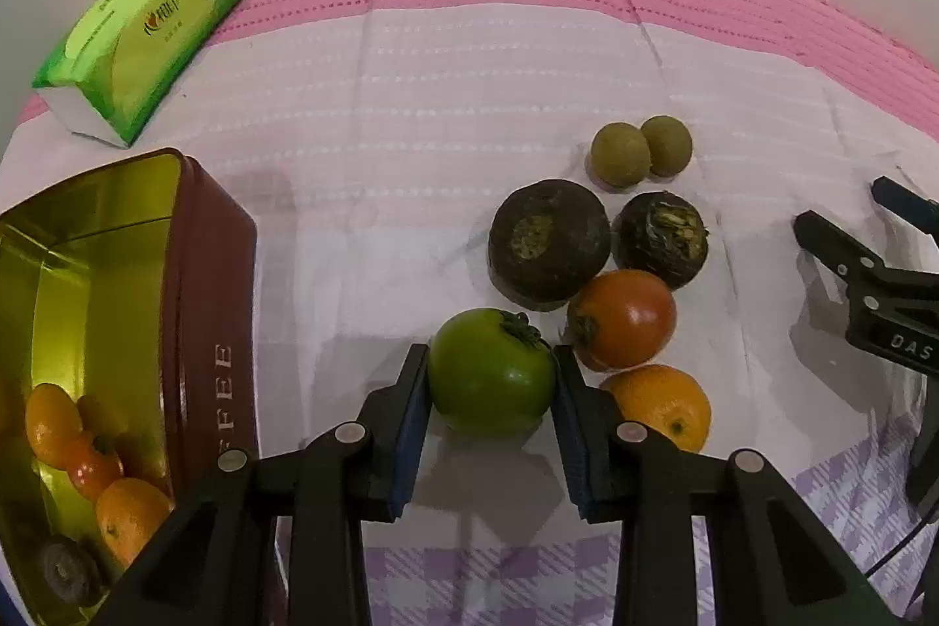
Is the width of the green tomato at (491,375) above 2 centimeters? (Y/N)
Y

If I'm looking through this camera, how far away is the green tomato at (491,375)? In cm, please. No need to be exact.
10 centimeters

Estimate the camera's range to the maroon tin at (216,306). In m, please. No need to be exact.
0.11 meters

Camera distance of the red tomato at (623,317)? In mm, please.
113 millimeters

